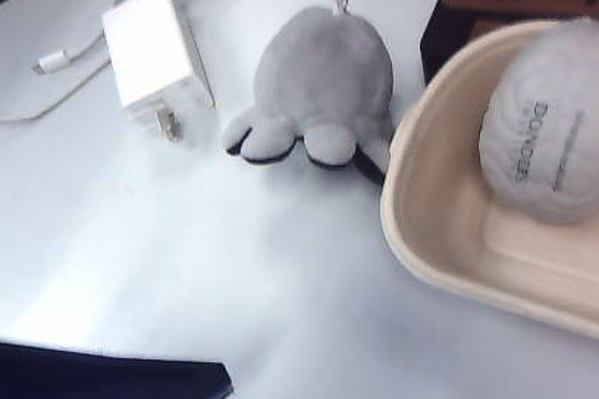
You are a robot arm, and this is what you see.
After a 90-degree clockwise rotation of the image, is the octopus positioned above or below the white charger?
below
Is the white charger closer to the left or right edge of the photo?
left
